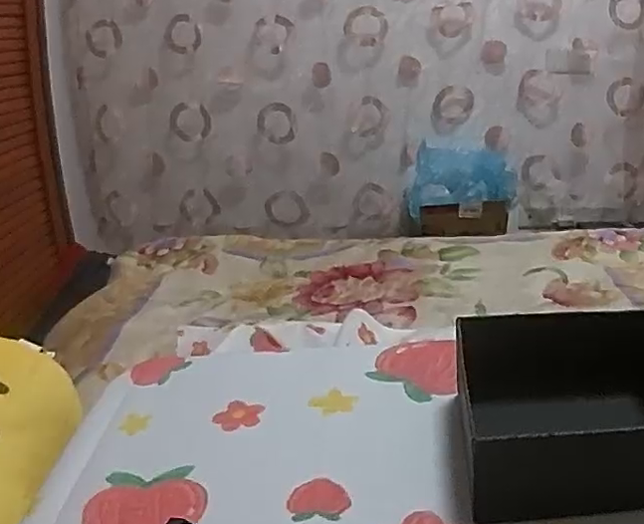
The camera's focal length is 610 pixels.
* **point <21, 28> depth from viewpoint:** 1.14 m
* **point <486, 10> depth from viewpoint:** 2.00 m
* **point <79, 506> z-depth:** 0.33 m
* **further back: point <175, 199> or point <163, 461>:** point <175, 199>
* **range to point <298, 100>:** 2.15 m
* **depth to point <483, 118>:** 2.13 m
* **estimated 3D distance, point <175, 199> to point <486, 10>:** 1.32 m
